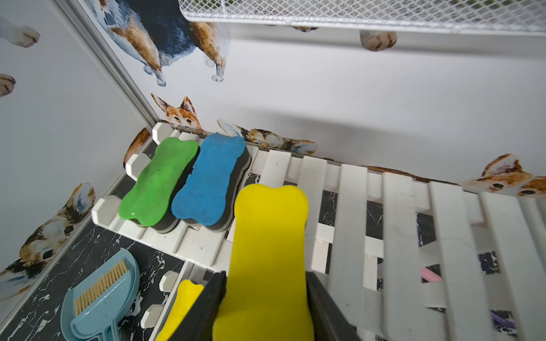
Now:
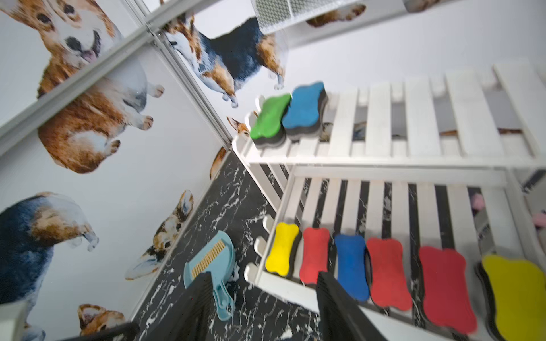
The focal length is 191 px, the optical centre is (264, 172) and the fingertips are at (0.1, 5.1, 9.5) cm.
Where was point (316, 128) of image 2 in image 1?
[219, 225]
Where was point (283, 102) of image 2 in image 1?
[184, 156]
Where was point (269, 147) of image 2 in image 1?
[153, 229]
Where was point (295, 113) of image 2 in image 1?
[193, 193]
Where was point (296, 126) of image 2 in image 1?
[190, 218]
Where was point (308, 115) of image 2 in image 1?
[209, 206]
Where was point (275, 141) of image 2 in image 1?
[160, 226]
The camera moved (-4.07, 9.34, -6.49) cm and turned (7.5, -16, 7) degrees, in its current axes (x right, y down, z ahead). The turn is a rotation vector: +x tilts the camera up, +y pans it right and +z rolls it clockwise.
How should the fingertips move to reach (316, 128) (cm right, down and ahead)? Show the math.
In image 1: (219, 225)
Lens distortion: small
Corrected for the turn = (219, 225) rotated by (-7.5, 16, -7) degrees = (281, 254)
Shift in y = 254 - 128 = 126 px
Pixels from centre = 254 - 172 = 82 px
Depth = (focal length * move down - pixels from centre * move ahead) / shift = (191 * 9.34 - 82 * (-6.49)) / 126 = (1783.94 - (-532.18)) / 126 = 2316.12 / 126 = 18.4 cm
Right of the camera: about 4.9 cm
Down from the camera: about -4.0 cm
Offset = (right, down, depth) - fingertips = (4.9, -4.0, 18.4) - (0.1, 5.1, 9.5) = (4.8, -9.1, 8.9) cm
Between the fingers? no
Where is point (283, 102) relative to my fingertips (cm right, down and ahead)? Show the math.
In image 1: (184, 156)
Lens distortion: small
Corrected for the turn = (184, 156) rotated by (-7.5, 16, -7) degrees = (242, 187)
Shift in y = 187 - 102 = 85 px
Pixels from centre = 187 - 172 = 15 px
Depth = (focal length * move down - pixels from centre * move ahead) / shift = (191 * 9.34 - 15 * (-6.49)) / 85 = (1783.94 - (-97.35)) / 85 = 1881.29 / 85 = 22.1 cm
Right of the camera: about 2.1 cm
Down from the camera: about -7.6 cm
Offset = (right, down, depth) - fingertips = (2.1, -7.6, 22.1) - (0.1, 5.1, 9.5) = (2.0, -12.7, 12.6) cm
Between the fingers? no
